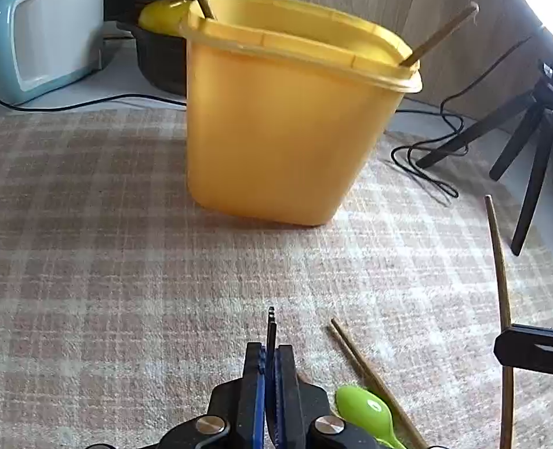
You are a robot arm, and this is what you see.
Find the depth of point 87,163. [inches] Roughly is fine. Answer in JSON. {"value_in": 11}
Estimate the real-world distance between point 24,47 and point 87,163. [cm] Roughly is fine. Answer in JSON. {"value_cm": 17}
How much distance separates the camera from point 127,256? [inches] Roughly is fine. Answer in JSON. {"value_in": 9}
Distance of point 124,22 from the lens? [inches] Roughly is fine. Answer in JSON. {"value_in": 13}
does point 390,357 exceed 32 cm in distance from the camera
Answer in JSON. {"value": false}
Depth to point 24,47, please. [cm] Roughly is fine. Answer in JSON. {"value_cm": 27}
